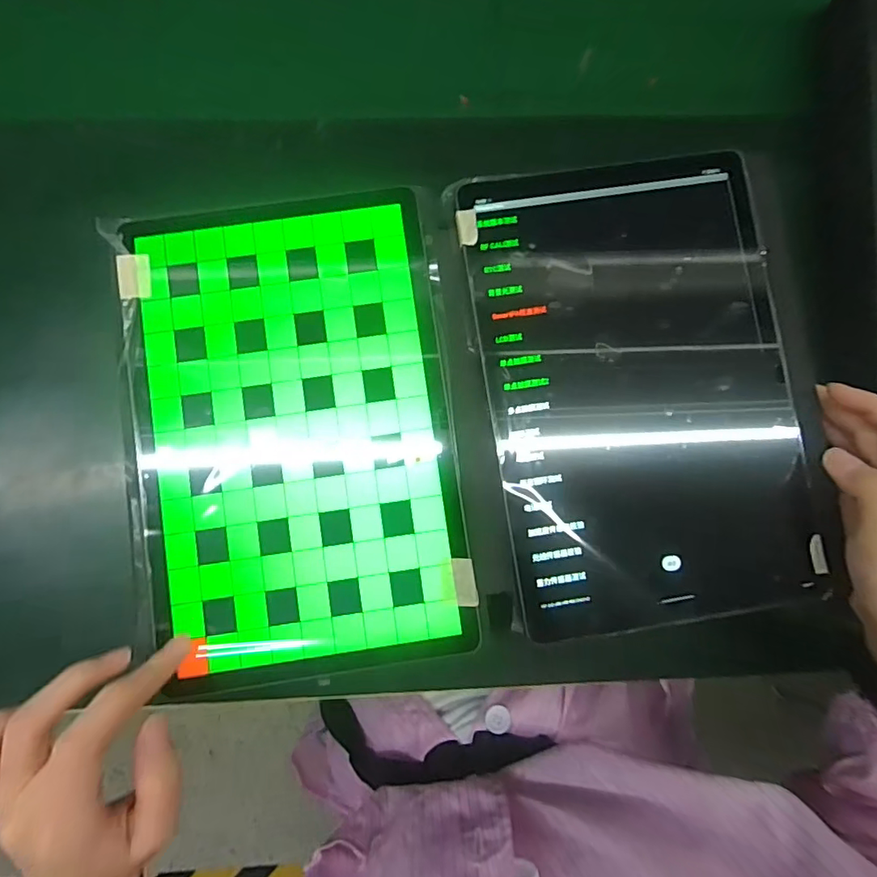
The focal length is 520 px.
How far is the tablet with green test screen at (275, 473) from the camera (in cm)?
28.2
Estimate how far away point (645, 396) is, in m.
0.284
